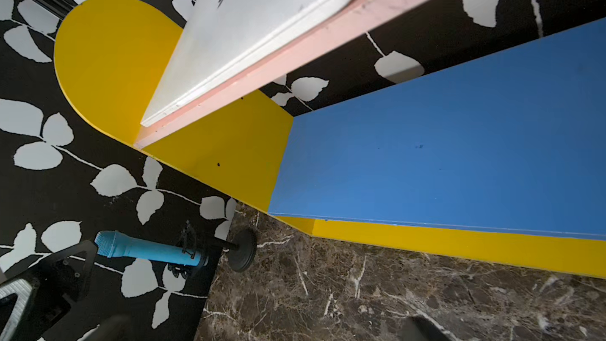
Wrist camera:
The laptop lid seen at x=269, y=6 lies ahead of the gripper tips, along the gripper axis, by 11 cm.
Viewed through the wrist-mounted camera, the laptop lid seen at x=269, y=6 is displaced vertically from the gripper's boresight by 9 cm up.
